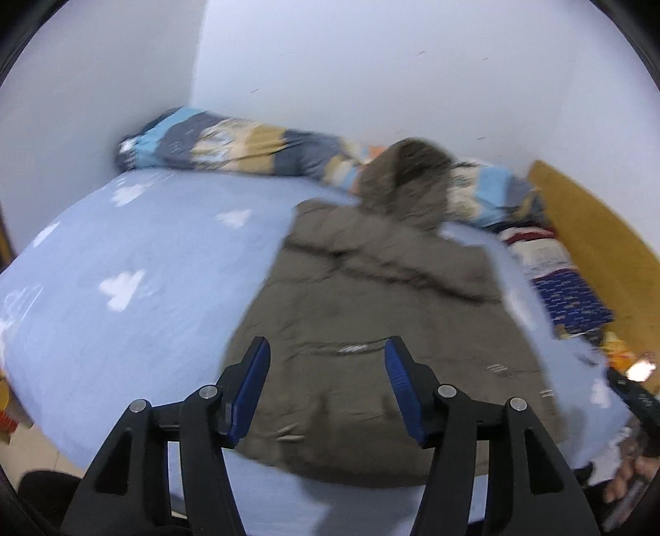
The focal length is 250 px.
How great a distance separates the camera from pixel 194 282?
1.208 ft

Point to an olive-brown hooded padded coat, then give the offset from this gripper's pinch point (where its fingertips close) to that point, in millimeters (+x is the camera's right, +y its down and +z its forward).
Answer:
[371,305], offset (64, 9, 243)

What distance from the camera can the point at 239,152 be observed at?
2.301 ft

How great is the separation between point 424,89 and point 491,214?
675 millimetres

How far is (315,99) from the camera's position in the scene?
38.36 inches

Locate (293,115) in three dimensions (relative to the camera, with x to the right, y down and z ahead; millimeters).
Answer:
(-165, -768, 1028)

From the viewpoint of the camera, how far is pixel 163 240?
0.424 m

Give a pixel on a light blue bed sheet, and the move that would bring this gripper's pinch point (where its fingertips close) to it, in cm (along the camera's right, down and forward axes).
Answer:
(144, 247), offset (-35.9, -9.1, 26.7)

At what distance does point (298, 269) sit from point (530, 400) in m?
0.448

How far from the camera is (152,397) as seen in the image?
0.219 meters

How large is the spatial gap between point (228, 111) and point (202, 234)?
953mm

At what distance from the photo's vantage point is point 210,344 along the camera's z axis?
0.298m

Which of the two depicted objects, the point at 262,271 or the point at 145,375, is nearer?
the point at 145,375

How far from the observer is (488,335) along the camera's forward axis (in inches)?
14.92

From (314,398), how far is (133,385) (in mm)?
226

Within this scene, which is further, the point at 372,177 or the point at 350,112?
the point at 350,112

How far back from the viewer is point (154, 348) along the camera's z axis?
26.7cm

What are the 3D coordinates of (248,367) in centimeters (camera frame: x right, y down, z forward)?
(-3.0, 3.4, 8.7)

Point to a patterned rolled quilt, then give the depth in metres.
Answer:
(231, 144), 0.709 metres

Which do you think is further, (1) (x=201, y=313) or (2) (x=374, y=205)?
(2) (x=374, y=205)
